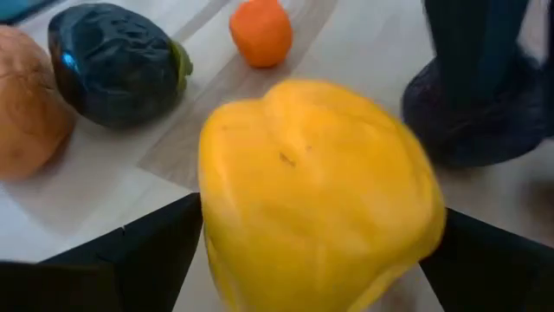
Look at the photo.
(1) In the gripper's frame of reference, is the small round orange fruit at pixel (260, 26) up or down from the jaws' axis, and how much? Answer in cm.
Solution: It's 7.0 centimeters up in the gripper's frame.
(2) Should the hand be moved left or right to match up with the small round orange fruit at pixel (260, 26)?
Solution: I'm going with left.
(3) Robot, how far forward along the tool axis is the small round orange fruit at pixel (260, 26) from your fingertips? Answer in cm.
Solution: Something like 9.0 centimeters.
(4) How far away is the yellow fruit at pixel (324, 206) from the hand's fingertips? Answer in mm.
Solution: I'd put it at 46 millimeters.
